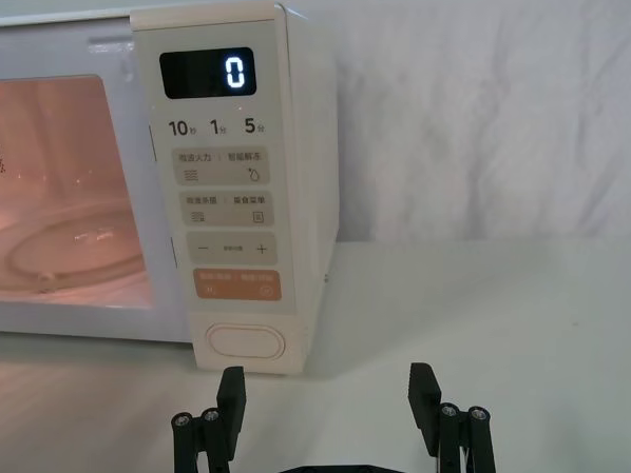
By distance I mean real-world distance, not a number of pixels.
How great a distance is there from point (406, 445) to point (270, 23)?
0.830 feet

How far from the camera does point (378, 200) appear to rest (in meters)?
0.591

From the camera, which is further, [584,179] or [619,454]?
[584,179]

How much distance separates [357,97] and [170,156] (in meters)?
0.357

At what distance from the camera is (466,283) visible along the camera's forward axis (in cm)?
42.6

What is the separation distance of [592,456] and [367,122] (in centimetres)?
42.6

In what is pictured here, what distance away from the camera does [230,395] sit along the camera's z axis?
15.4cm

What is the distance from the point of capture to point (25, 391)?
306 millimetres

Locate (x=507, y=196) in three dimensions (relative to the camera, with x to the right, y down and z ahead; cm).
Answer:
(26.3, -5.5, 57.4)

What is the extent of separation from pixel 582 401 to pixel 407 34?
43.2 centimetres

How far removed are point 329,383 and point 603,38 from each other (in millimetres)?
505

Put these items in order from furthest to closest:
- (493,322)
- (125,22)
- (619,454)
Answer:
1. (493,322)
2. (619,454)
3. (125,22)

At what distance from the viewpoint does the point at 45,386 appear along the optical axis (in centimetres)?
31.0

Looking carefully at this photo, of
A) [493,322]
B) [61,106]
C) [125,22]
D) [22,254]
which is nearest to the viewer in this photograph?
[125,22]

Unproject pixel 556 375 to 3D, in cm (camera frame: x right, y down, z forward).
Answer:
(17.6, 10.2, 30.4)

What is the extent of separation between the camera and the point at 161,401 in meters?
0.292

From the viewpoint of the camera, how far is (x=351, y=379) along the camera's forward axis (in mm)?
308

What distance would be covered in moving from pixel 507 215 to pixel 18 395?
0.584 metres

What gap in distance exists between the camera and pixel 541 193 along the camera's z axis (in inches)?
22.27

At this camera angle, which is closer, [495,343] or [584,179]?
[495,343]

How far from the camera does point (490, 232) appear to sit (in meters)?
0.595

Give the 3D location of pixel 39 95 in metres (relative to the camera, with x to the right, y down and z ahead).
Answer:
(-0.351, -0.180, 0.518)
